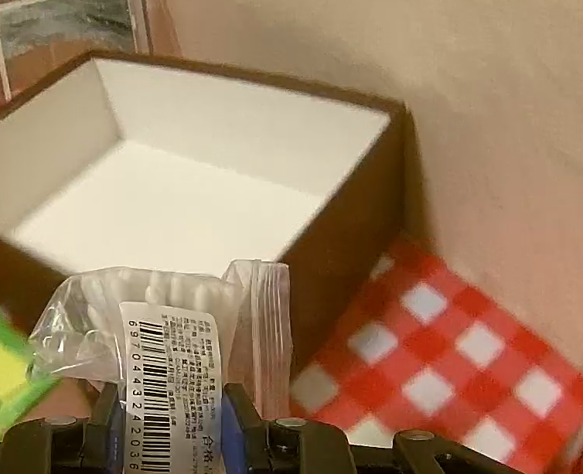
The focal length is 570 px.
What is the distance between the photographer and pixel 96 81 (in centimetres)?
57.3

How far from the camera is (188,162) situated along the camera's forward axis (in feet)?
1.918

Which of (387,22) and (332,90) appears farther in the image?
(332,90)

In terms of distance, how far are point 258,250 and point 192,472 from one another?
0.359 m

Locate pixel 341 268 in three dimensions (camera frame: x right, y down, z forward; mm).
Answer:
(34, 21, 388)

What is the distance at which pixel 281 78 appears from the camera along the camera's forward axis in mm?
457

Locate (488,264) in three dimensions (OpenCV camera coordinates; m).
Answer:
(0.148, 0.019, 0.416)

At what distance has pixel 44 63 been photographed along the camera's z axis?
2.136ft

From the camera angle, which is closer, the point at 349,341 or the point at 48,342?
the point at 48,342

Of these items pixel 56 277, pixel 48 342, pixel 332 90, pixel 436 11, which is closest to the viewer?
pixel 48 342

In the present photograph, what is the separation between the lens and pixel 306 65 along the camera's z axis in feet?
1.632

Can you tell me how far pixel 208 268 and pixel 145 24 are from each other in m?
0.336

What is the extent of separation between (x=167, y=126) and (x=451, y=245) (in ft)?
1.001

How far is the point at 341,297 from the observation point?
1.334ft

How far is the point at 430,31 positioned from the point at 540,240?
0.504 feet

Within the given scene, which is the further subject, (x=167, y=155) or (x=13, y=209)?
(x=167, y=155)

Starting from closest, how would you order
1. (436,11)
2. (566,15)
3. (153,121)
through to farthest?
(566,15) < (436,11) < (153,121)

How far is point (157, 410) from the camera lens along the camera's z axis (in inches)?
4.84

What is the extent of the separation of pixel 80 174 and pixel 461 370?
429 millimetres

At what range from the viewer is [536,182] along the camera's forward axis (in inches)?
13.63

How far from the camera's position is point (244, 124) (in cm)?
51.0

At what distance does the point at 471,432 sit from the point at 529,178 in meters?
0.163

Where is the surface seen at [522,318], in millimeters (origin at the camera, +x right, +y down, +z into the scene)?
(174, 57, 405)
